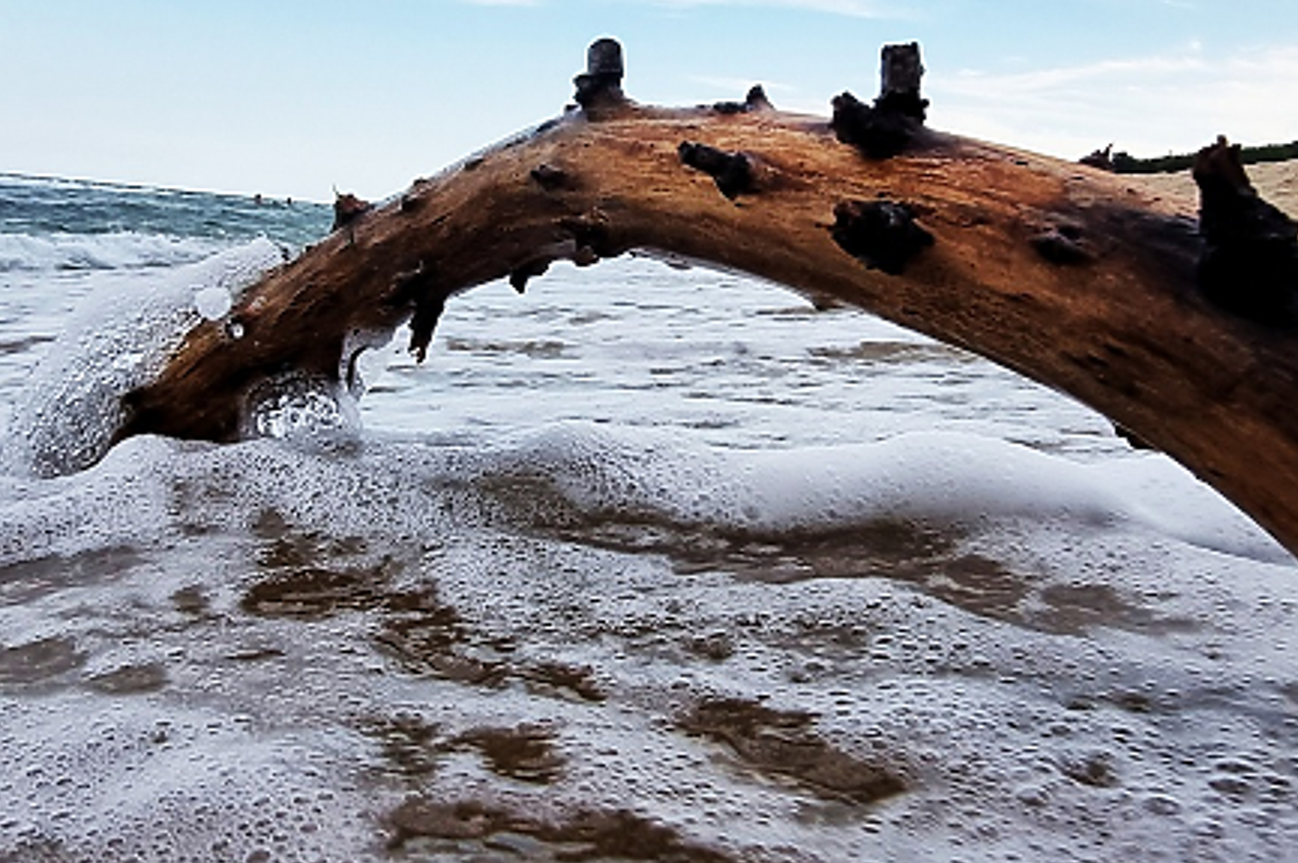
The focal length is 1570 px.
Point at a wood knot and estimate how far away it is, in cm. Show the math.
Location: (1242, 238)
Edges: (1212, 145), (1269, 319)
Size in pixels = √((1269 - 1212)² + (319 - 145)²) = 183 px
Actual size ≈ 5.5 cm
Depth = focal length · actual size / size in pixels = 1570 · 5.5 / 183 = 47.2 cm
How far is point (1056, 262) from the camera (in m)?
0.52
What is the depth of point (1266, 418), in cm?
47.2
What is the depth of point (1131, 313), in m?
0.50
